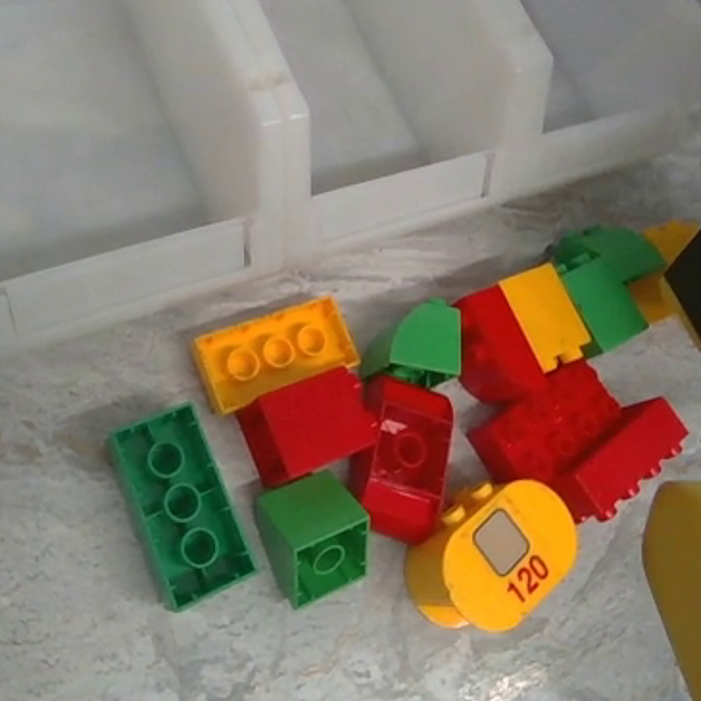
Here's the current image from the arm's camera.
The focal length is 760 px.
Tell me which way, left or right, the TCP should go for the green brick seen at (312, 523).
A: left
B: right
B
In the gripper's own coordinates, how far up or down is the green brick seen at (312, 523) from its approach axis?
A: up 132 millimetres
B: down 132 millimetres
B
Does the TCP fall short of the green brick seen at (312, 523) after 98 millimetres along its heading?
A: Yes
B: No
A
